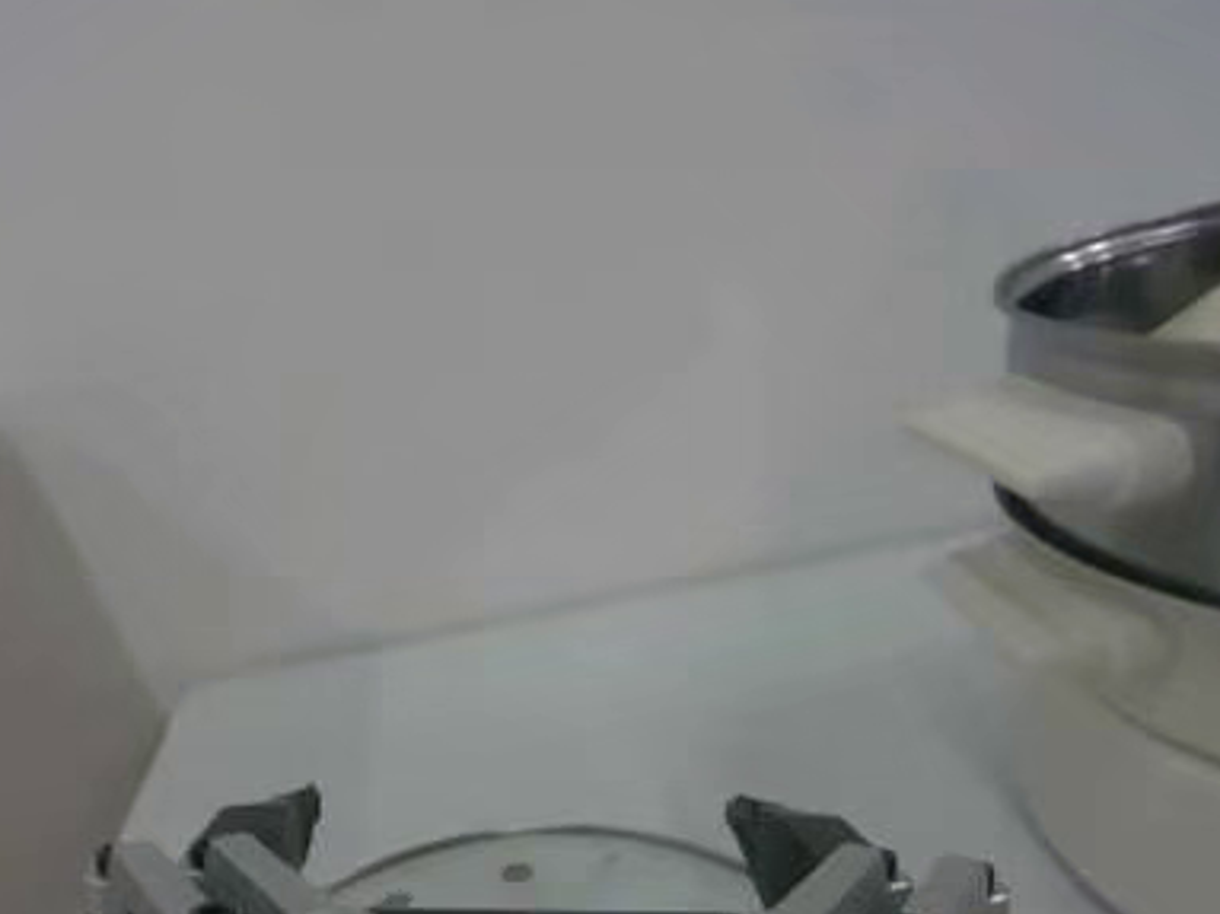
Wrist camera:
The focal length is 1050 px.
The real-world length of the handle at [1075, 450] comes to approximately 81mm.
